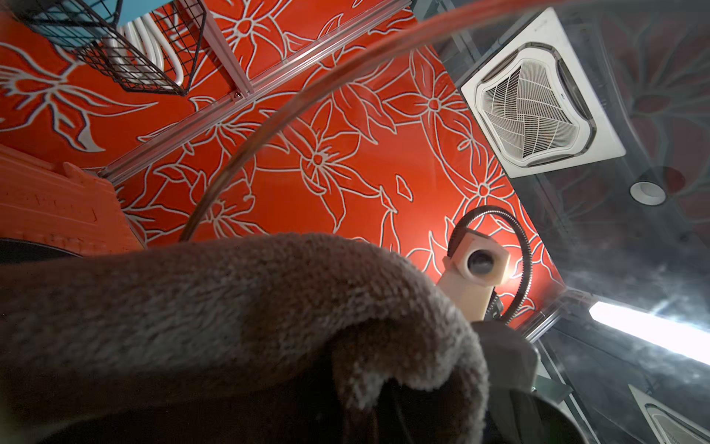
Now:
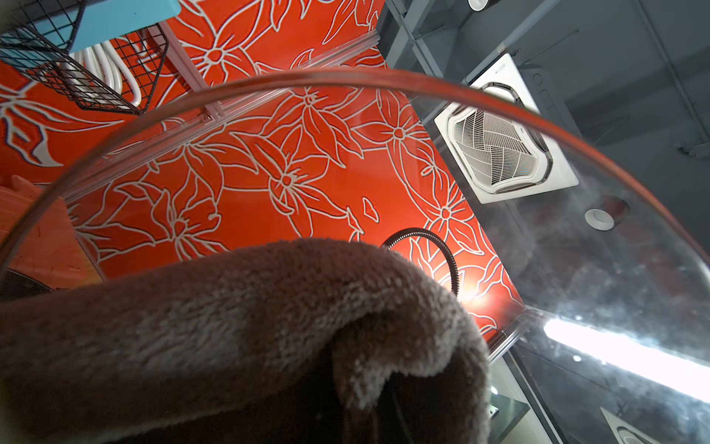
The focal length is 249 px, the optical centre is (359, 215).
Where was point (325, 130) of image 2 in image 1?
[355, 104]
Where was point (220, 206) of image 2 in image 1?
[254, 187]
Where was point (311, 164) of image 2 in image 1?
[342, 141]
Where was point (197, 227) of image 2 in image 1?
[233, 208]
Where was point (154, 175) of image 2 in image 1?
[189, 157]
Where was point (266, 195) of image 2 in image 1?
[298, 175]
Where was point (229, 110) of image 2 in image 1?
[259, 86]
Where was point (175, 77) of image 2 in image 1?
[206, 52]
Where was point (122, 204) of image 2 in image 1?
[163, 186]
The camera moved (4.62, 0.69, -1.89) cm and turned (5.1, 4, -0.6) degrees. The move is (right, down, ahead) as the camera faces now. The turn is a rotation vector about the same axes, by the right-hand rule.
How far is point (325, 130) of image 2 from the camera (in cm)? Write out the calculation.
Match in image 1: (355, 104)
Lens distortion: small, but non-square pixels can throw off triangulation
Depth by eye ≈ 76.4 cm
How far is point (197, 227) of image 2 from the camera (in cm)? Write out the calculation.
Match in image 1: (233, 208)
Lens distortion: small
Without the rotation = (233, 208) rotated by (-5.1, -4, 0.6) degrees = (210, 229)
Shift in x = 210 - 197 = 13 px
Pixels from centre = 210 - 359 = -149 px
Depth = (focal length * move right - pixels from centre * move ahead) / shift = (249 * 4.62 - (-149) * (-1.89)) / 13 = (1150.38 - 281.61) / 13 = 868.77 / 13 = 66.8 cm
